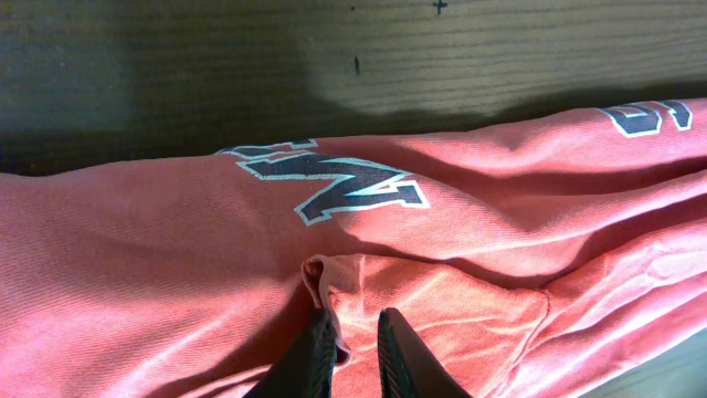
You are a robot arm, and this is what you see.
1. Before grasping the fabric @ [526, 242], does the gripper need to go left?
no
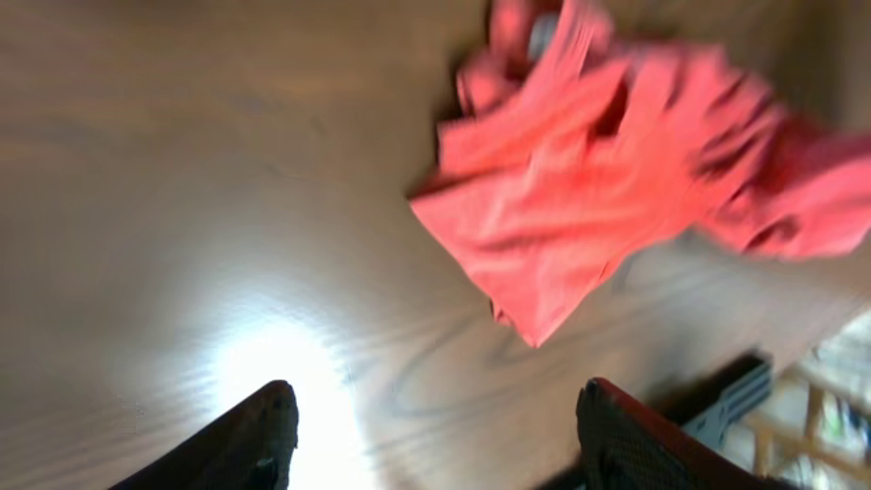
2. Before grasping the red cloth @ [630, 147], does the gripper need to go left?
no
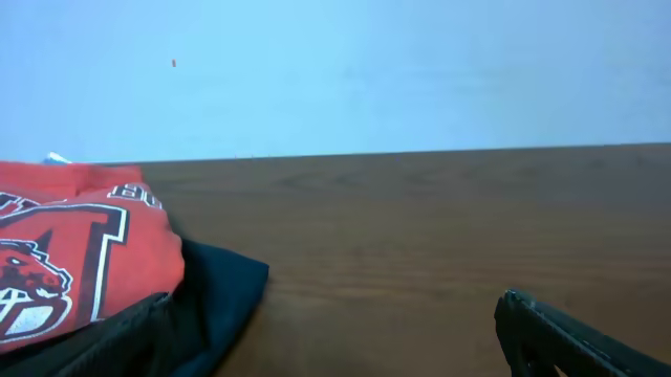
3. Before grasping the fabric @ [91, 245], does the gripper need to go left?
yes
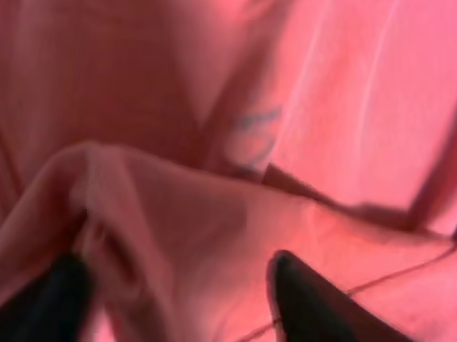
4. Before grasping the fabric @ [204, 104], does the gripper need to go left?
no
